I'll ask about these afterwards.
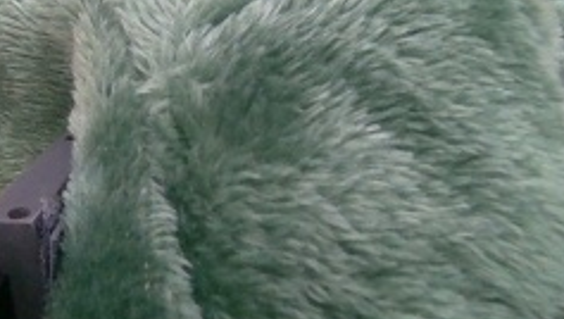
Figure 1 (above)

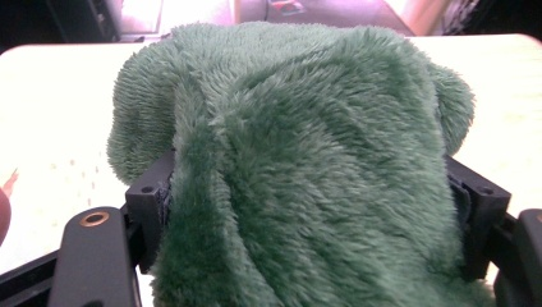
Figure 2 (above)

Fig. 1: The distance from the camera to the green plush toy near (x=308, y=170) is 6.5 centimeters.
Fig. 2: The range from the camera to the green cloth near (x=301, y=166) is 6.5 centimeters.
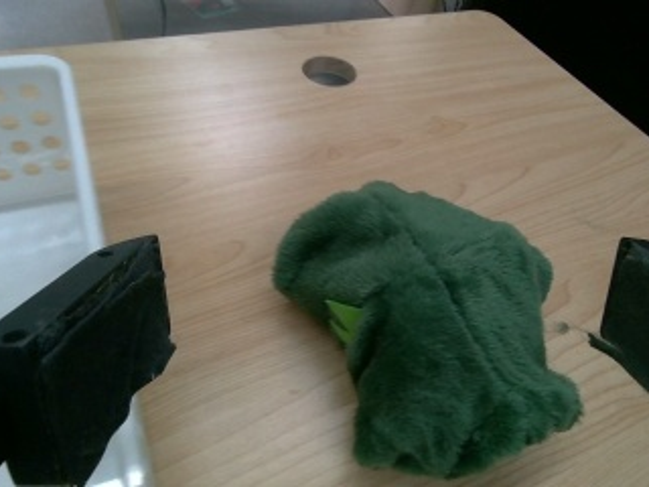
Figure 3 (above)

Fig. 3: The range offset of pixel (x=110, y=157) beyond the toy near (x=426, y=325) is 12.9 centimeters.
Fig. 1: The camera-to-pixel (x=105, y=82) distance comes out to 6.9 centimeters.
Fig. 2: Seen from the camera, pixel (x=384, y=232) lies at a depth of 6.3 centimeters.
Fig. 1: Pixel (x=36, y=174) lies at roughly 7.8 centimeters from the camera.
